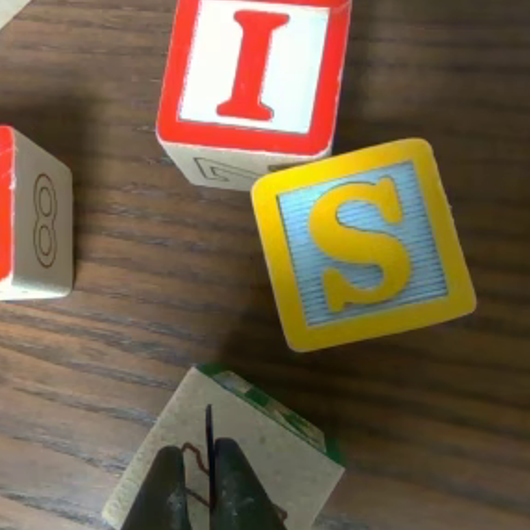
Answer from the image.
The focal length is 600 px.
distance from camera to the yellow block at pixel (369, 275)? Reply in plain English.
From the viewpoint of this photo, the yellow block at pixel (369, 275) is 96 millimeters away.
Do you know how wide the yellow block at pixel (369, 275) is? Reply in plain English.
The true width of the yellow block at pixel (369, 275) is 30 millimeters.
